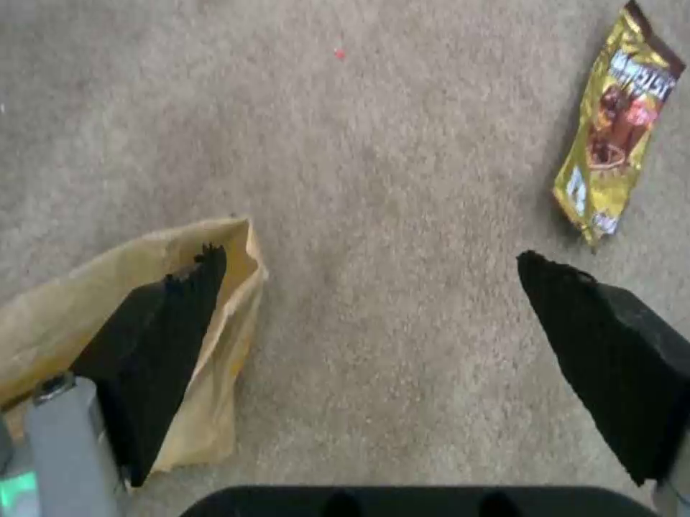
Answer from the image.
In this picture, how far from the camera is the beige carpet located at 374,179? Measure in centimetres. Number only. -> 25.2
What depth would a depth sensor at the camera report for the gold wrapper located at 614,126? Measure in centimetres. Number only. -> 30.0
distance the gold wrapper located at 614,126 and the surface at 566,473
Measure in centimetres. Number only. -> 22.2
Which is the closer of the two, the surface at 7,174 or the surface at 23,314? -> surface at 23,314
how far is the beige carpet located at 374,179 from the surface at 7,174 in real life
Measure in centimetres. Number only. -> 22.4
